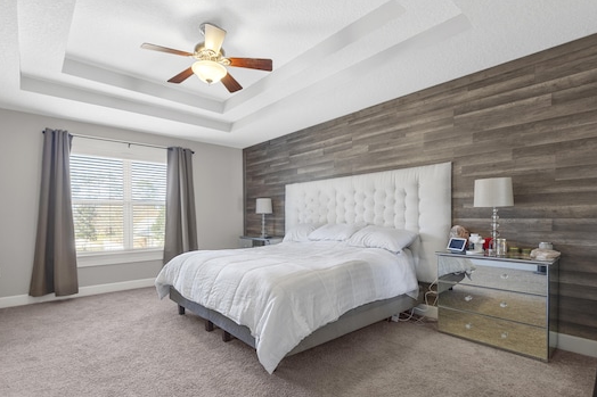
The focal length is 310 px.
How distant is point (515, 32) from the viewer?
2537 millimetres

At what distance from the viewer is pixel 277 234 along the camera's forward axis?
5.44m

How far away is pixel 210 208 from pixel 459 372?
14.6 ft

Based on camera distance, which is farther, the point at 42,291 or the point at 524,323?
the point at 42,291

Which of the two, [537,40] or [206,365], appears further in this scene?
[537,40]

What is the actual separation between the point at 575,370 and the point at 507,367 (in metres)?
0.44

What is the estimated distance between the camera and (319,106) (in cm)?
399

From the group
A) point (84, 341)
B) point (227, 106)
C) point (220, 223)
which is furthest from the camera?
point (220, 223)

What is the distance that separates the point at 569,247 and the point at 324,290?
6.58 feet

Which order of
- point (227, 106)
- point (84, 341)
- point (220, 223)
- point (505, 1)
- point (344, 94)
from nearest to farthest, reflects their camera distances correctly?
point (505, 1) < point (84, 341) < point (344, 94) < point (227, 106) < point (220, 223)

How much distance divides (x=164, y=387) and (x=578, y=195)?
3.34 m

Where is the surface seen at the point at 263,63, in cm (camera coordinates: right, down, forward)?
(-30, -113, 267)

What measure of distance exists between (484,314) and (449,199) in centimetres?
114

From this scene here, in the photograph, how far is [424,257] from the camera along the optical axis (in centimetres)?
342

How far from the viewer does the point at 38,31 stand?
2.38 m

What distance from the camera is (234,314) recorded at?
2.24 meters

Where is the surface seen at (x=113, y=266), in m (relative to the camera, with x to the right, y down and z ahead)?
(-2.73, 1.01, 4.41)

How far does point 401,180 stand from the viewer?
12.0 feet

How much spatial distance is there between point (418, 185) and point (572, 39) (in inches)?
64.3

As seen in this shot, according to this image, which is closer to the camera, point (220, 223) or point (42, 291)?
point (42, 291)

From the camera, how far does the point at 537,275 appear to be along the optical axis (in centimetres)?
241

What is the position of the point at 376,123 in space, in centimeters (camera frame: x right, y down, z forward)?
(95, -92, 401)

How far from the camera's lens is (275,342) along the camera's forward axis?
1.93 m
